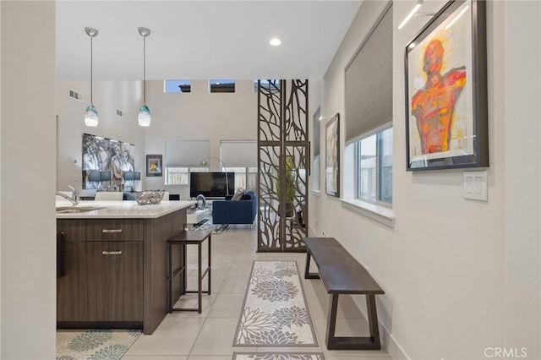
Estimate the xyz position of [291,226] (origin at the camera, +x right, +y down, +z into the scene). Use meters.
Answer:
(0.35, 0.78, 4.66)

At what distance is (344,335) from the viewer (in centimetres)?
210

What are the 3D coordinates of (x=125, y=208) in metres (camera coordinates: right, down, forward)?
(-1.36, 0.27, 2.57)

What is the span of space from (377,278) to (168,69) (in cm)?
374

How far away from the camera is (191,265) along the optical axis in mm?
3773

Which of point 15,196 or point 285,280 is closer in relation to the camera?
point 15,196

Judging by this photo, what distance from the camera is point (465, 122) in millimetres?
1116

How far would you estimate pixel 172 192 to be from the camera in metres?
10.2

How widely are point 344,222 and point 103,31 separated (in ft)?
10.9

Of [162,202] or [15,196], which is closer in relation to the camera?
[15,196]

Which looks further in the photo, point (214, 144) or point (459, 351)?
point (214, 144)

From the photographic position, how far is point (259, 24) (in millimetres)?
2770

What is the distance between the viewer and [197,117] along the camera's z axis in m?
10.1

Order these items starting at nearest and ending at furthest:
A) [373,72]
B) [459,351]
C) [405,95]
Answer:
[459,351], [405,95], [373,72]

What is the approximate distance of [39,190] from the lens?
0.79 m

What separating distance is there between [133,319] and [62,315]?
0.55 m

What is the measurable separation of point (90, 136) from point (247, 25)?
5.87m

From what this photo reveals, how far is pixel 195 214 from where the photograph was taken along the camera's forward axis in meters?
6.54

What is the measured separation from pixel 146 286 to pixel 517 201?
2.27m

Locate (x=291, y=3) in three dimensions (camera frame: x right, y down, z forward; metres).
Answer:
(0.19, -1.58, 2.46)

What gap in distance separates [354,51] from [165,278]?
9.07 feet

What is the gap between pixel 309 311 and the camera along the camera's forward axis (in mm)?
2479

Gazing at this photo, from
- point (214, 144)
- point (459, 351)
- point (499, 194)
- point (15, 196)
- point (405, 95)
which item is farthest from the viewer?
point (214, 144)
